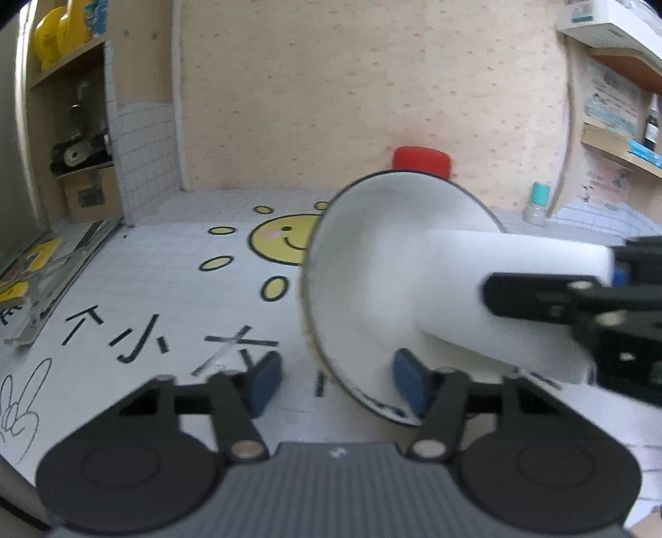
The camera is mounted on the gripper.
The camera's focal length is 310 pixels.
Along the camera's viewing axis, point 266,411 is 152mm out.
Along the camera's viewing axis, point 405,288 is 149mm out.
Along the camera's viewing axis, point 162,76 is 320mm out.
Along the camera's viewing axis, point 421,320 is 149mm out.
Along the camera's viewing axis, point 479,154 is 401mm out.
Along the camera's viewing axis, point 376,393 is 122mm out.
